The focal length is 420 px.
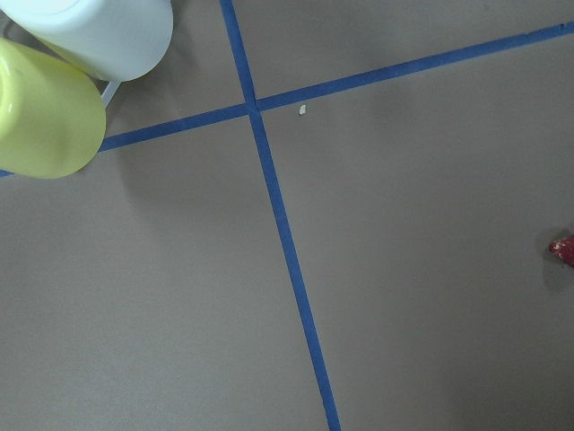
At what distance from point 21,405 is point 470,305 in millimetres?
384

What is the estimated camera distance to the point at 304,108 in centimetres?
33.6

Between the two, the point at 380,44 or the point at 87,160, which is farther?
the point at 380,44

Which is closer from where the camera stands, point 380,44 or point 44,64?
point 44,64

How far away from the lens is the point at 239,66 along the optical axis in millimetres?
333

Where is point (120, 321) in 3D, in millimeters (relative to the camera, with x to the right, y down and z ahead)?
(-137, 85, 342)

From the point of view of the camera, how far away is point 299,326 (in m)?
0.348

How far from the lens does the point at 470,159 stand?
0.344 m

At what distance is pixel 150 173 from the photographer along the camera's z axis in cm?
33.5

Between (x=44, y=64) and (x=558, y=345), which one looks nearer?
(x=44, y=64)

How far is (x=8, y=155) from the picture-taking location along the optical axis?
200 mm

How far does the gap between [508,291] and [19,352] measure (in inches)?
16.12

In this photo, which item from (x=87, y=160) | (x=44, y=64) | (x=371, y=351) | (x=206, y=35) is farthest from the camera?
(x=371, y=351)

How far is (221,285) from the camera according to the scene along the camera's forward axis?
34.3 centimetres

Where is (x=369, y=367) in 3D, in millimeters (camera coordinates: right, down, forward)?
(70, 126, 353)

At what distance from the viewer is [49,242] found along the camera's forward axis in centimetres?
33.5

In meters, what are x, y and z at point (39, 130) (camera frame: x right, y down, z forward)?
(-0.121, -0.043, 0.204)

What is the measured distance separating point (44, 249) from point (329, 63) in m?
0.274

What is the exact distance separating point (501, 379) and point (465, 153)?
19.6cm

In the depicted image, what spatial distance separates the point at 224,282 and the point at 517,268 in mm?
246

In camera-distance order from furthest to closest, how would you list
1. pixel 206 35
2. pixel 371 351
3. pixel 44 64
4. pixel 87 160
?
1. pixel 371 351
2. pixel 206 35
3. pixel 87 160
4. pixel 44 64

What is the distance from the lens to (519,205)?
34.8 centimetres

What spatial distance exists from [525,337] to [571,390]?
0.216 feet
